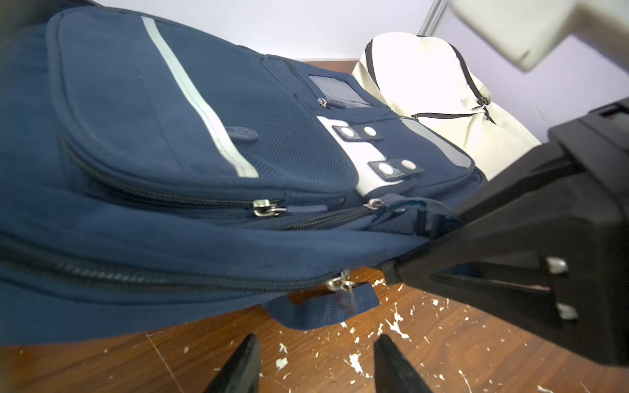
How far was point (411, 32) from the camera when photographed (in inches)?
23.31

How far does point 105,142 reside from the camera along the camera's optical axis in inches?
3.67

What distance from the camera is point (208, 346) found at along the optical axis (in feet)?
0.594

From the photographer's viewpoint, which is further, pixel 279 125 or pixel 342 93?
pixel 342 93

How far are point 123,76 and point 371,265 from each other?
0.177 m

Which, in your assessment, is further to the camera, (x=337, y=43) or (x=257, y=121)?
(x=337, y=43)

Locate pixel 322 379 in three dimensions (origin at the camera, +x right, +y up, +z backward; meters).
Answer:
(0.008, -0.140, -0.186)

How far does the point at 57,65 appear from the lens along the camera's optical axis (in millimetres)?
115

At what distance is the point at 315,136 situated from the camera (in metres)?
0.157

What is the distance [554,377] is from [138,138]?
1.351 feet

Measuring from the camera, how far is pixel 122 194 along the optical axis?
8.9 cm

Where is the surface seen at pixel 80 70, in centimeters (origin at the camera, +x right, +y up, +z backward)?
(-12.7, 6.8, -12.0)

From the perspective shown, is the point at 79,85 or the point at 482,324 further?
the point at 482,324

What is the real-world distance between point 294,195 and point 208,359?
15.7 centimetres

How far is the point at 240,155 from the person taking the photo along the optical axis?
4.49 inches

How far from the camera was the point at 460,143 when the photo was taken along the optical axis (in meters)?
0.362

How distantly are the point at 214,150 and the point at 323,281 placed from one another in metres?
0.080

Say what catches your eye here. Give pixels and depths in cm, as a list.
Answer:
- silver zipper slider [372,204]: 12.3 cm
